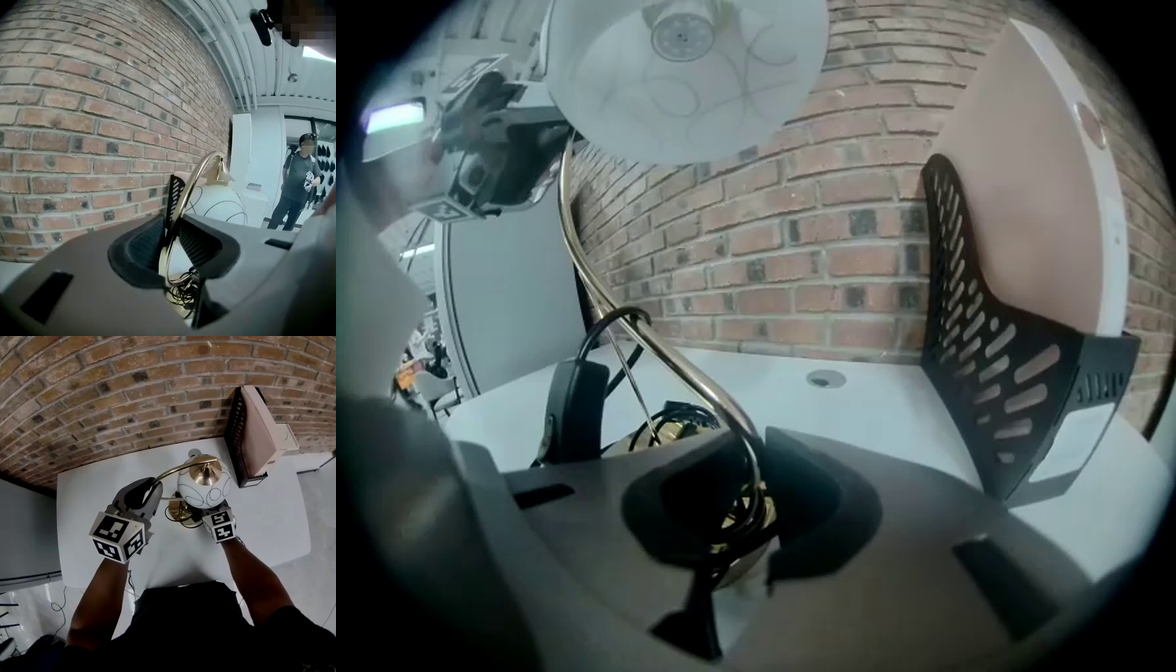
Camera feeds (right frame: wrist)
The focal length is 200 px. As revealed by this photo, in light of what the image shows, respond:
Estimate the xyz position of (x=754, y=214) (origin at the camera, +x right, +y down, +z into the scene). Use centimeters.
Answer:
(-0.2, -21.9, 33.1)

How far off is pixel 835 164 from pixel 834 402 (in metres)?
0.356

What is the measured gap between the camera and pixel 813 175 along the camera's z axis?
10.54 inches

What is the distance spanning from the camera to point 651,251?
0.475 meters

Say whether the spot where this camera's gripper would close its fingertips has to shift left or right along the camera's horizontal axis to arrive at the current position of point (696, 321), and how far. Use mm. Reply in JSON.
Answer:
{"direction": "left", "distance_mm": 139}

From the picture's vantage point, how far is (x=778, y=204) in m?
0.308

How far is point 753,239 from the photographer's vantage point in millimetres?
347

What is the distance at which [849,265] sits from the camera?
289 millimetres

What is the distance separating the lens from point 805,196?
0.284m

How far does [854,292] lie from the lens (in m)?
0.297

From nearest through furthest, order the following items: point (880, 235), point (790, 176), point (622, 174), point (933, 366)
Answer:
point (933, 366), point (880, 235), point (790, 176), point (622, 174)

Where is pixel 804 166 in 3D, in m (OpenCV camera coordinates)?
(0.081, -0.279, 0.268)

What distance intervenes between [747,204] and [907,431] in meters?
0.416

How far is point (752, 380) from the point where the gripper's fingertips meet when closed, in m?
0.201

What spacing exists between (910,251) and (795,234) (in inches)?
7.23

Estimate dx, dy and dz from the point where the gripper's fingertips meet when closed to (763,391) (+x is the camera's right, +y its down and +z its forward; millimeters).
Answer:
(16, 28, 165)

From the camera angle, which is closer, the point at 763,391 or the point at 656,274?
the point at 763,391

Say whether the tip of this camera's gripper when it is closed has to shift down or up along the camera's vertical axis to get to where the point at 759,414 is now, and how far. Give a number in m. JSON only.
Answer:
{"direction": "down", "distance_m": 0.041}

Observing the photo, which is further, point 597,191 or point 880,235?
point 597,191

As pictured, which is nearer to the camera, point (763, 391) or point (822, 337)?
point (763, 391)

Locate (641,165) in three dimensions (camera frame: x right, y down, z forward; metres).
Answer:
(-0.327, -0.477, 0.413)

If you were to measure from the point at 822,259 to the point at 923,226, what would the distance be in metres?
0.167

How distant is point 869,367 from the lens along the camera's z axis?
11.58 inches

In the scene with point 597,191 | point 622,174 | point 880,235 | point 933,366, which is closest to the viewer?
point 933,366

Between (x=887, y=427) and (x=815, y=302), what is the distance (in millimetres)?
221

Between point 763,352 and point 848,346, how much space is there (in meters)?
0.167

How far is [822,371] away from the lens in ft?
0.996
